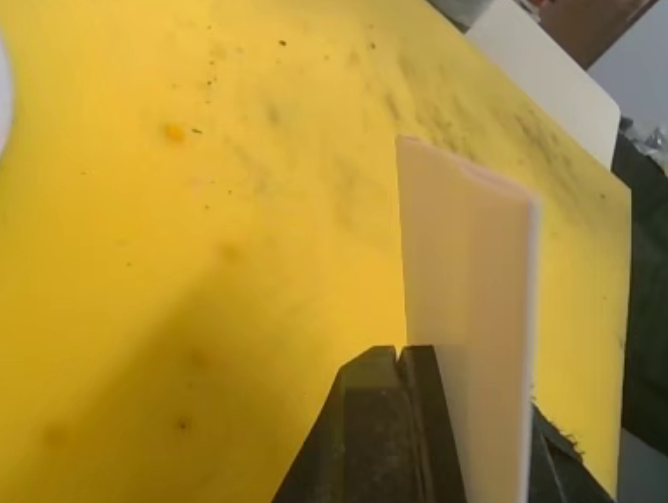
What's the distance to the spot at (119, 421) from the camera position? No need to be exact. -> It's about 4 inches away.
What's the distance to the spot at (129, 250) from the camera position? No need to be exact. -> It's about 5 inches away.
What's the distance to the spot at (18, 240) from the camera position? No need to be exact. -> It's about 5 inches away.
What's the distance to the spot at (53, 234) from the camera position? No need to be exact. -> It's about 5 inches away.
What's the distance to the spot at (128, 121) from the camera position? No need to be exact. -> It's about 6 inches away.
What's the distance to the spot at (407, 53) from the camera position? No need to be exact. -> It's about 11 inches away.
what is distance of the spot at (236, 453) to the camera
No need to be exact. -> I'd estimate 5 inches.
what is distance between the spot at (236, 453) and the spot at (407, 53)
No need to be exact. -> Just about 8 inches.
